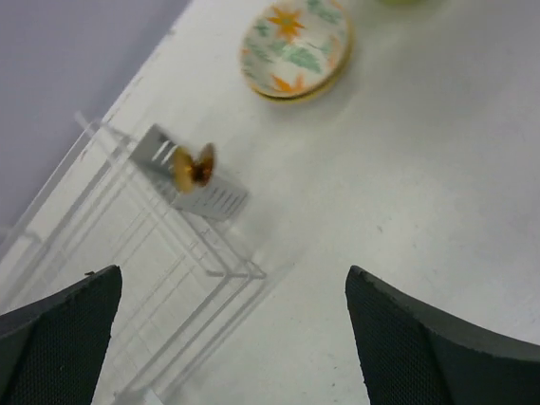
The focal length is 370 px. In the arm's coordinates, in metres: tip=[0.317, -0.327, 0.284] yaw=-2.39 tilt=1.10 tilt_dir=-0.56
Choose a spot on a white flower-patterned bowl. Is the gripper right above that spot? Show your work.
White flower-patterned bowl: at (299, 40)
Where the gripper would land: (354, 301)
Error right in the picture ~ -0.041 m
Error up in the picture ~ 0.302 m
Picture right, in the arm's axes = (cos(yaw), sin(yaw)) = (cos(-2.39), sin(-2.39)) = (-0.731, -0.683)
Picture up, in the arm's axes = (-sin(yaw), cos(yaw)) = (0.683, -0.731)
Move = error right * picture right + error up * picture up = -0.041 * (-0.731, -0.683) + 0.302 * (0.683, -0.731) = (0.236, -0.193) m
New position = tip + move = (0.317, -0.327) + (0.236, -0.193) = (0.553, -0.520) m
Distance to move = sqrt(0.236**2 + (-0.193)**2) = 0.305 m
Lined up (within 0.02 m)? 0.305 >= 0.02, so no
